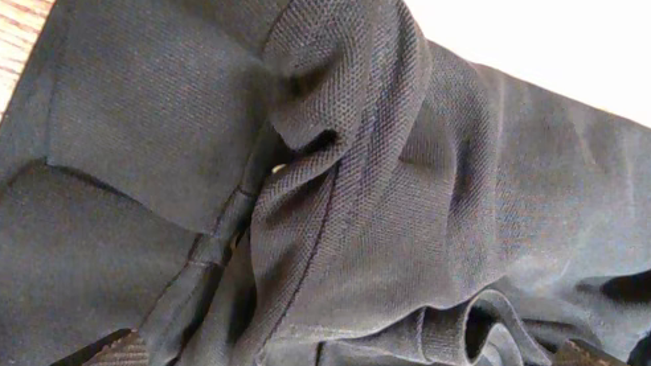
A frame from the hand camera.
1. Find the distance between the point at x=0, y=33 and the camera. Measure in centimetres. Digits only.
12.1
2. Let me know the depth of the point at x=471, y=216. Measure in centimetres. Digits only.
12.8
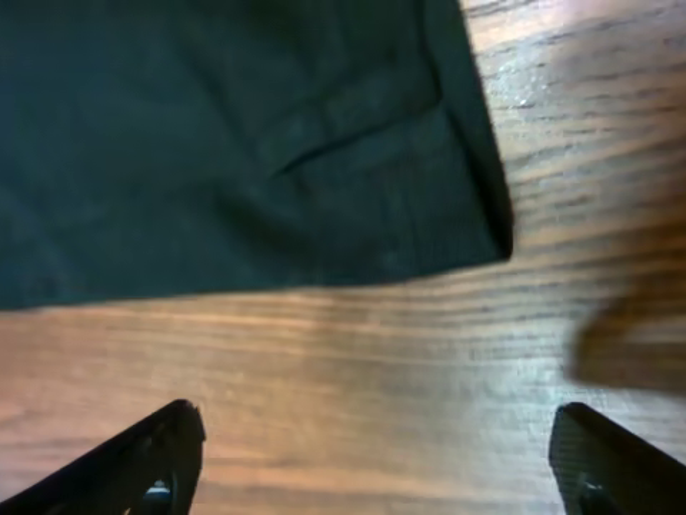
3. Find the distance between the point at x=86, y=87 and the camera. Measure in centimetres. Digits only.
14.6
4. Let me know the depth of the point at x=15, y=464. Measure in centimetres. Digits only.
29.7
